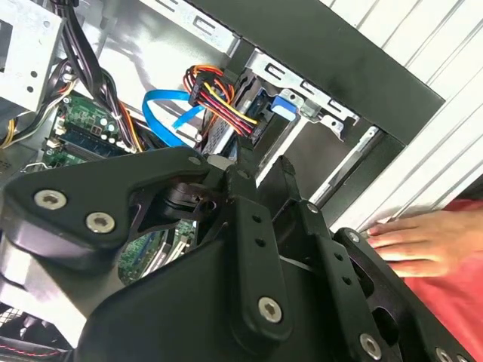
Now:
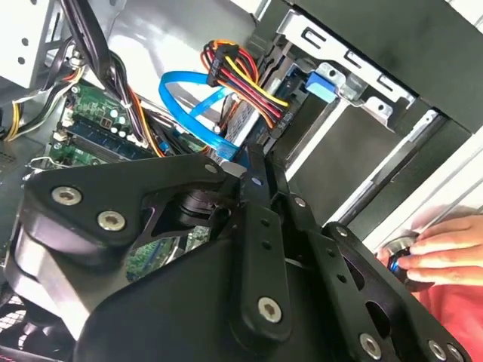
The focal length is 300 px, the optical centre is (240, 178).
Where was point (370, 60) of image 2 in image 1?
[321, 89]
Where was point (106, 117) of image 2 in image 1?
[96, 125]
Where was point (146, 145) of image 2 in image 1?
[134, 151]
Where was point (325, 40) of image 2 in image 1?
[284, 73]
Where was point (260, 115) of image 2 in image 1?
[234, 130]
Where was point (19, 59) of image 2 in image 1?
[28, 88]
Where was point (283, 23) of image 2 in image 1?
[250, 60]
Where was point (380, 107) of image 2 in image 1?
[333, 123]
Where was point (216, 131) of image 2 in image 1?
[198, 139]
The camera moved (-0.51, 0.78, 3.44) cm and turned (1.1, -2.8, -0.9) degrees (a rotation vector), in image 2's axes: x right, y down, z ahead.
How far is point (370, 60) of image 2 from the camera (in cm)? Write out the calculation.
Match in image 1: (321, 89)
Lens distortion: small
With the camera's turn undone = (321, 89) rotated by (-1.1, 2.8, 0.9) degrees = (338, 95)
Disparity in y = 95 − 60 = 35 px
Pixels from centre = 95 − 178 = -83 px
Depth = (focal length × move down − pixels from centre × move ahead) / disparity = (300 × 0.78 − (-83) × 3.44) / 35 = (234 − (-285.52)) / 35 = 519.52 / 35 = 14.8 cm
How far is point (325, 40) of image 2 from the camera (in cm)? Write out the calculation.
Match in image 1: (284, 73)
Lens distortion: small
With the camera's turn undone = (284, 73) rotated by (-1.1, 2.8, 0.9) degrees = (300, 79)
Disparity in y = 79 − 40 = 39 px
Pixels from centre = 79 − 178 = -99 px
Depth = (focal length × move down − pixels from centre × move ahead) / disparity = (300 × 0.78 − (-99) × 3.44) / 39 = (234 − (-340.56)) / 39 = 574.56 / 39 = 14.7 cm
